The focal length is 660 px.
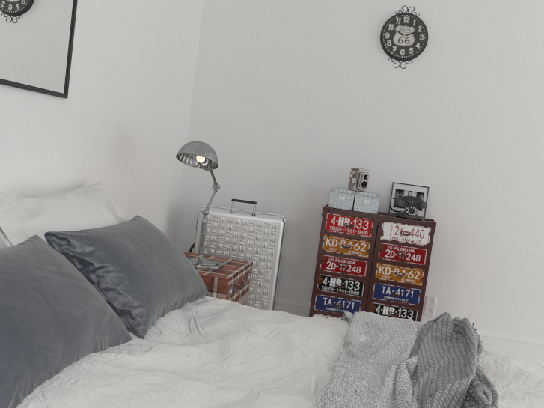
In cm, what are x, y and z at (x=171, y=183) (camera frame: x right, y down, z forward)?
(-69, -14, 465)

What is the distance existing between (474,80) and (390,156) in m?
0.77

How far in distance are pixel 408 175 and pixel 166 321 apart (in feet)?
8.41

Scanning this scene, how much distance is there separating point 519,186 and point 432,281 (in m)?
0.89

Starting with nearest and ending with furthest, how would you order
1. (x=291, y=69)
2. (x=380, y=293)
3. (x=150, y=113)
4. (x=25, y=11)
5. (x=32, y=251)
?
1. (x=32, y=251)
2. (x=25, y=11)
3. (x=150, y=113)
4. (x=380, y=293)
5. (x=291, y=69)

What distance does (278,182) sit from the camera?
476cm

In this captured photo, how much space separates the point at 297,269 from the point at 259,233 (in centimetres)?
46

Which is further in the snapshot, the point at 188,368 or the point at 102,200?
the point at 102,200

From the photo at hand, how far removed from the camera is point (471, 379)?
209cm

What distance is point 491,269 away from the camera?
14.9ft

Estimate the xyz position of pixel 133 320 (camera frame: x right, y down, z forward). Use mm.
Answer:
(-478, 402, 2321)

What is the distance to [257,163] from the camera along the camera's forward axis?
478 cm

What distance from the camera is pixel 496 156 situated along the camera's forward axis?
4.49 meters

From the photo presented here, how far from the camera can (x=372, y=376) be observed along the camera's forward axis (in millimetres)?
2123

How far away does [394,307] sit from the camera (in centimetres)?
438

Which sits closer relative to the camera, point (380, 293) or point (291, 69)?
point (380, 293)

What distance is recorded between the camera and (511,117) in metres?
4.46

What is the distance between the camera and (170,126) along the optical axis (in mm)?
4456

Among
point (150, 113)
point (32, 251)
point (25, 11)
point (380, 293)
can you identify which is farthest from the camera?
point (380, 293)

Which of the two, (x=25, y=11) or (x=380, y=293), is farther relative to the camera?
(x=380, y=293)

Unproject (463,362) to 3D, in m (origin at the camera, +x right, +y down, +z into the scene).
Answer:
(0.71, 0.59, 2.41)

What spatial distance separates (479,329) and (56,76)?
3232mm

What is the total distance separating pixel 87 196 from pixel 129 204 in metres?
1.08
